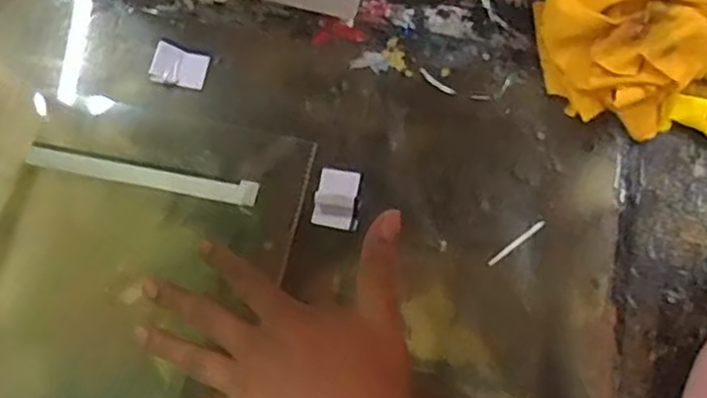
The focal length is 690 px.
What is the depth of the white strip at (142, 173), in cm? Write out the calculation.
Edge pixels: (26, 157), (257, 195)
Physical span: about 16.3 cm
Apparent span = sqrt((257 - 26)^2 + (195 - 157)^2) = 234 px
Depth = focal length * physical span / apparent span = 690 * 16.3 / 234 = 48.1 cm
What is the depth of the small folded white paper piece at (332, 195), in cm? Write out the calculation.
Edge pixels: (341, 170), (333, 228)
Physical span: about 4.0 cm
Apparent span = sqrt((341 - 333)^2 + (228 - 170)^2) = 59 px
Depth = focal length * physical span / apparent span = 690 * 4.0 / 59 = 46.8 cm
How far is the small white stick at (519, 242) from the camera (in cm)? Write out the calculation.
Edge pixels: (487, 265), (545, 221)
Physical span: about 4.9 cm
Apparent span = sqrt((545 - 487)^2 + (265 - 221)^2) = 73 px
Depth = focal length * physical span / apparent span = 690 * 4.9 / 73 = 46.3 cm
